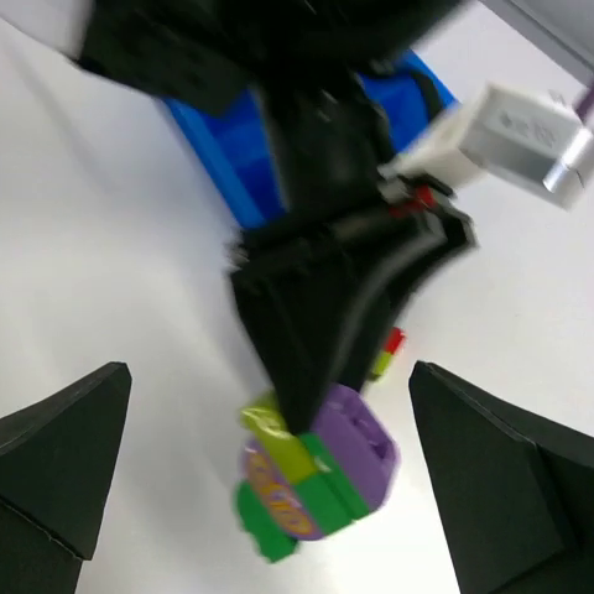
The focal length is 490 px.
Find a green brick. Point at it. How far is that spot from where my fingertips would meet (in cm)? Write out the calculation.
Where the fingertips would meet: at (269, 374), depth ≈ 14.9 cm
Green brick: at (337, 479), depth ≈ 24.1 cm
Ahead = object depth - fingertip depth = 24.1 - 14.9 = 9.2 cm
Right of the fingertips ≈ 3.2 cm
Down from the fingertips ≈ 6.6 cm
Distance = √(ahead² + right² + down²) = √(9.2² + 3.2² + 6.6²) = 11.8 cm
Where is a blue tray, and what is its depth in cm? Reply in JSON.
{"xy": [240, 135], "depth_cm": 47.9}
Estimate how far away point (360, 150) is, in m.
0.22
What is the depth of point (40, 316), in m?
0.43
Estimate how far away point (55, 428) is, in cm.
9.8
